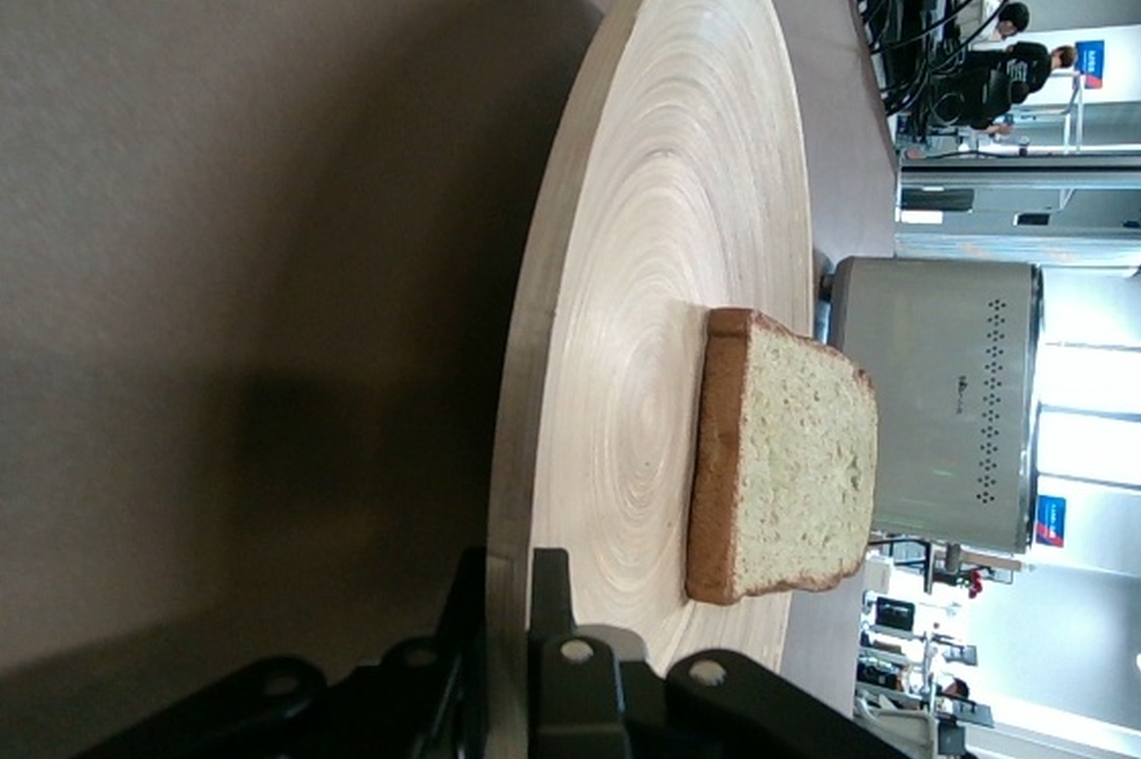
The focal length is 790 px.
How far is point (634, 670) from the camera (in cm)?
12.1
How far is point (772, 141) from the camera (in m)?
0.308
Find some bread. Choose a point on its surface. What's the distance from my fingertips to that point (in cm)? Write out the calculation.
Where the fingertips would meet: pixel (517, 594), depth ≈ 16.4 cm
Bread: pixel (784, 486), depth ≈ 32.3 cm
Forward = object depth - fingertip depth = 32.3 - 16.4 = 15.9 cm
Right of the fingertips ≈ 10.0 cm
Down from the fingertips ≈ 1.5 cm
Distance = √(forward² + right² + down²) = √(15.9² + 10.0² + 1.5²) = 18.8 cm
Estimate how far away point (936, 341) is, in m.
0.661
